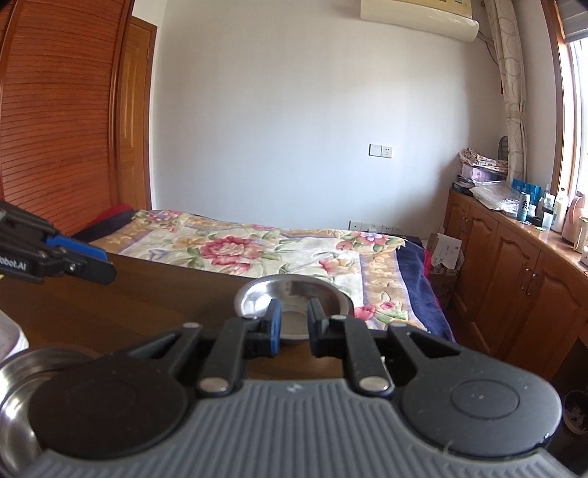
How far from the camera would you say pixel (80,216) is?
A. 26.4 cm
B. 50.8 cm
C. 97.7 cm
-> C. 97.7 cm
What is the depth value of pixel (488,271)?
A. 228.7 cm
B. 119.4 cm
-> B. 119.4 cm
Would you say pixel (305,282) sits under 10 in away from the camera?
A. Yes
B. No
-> B. No
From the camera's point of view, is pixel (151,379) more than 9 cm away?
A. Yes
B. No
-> B. No
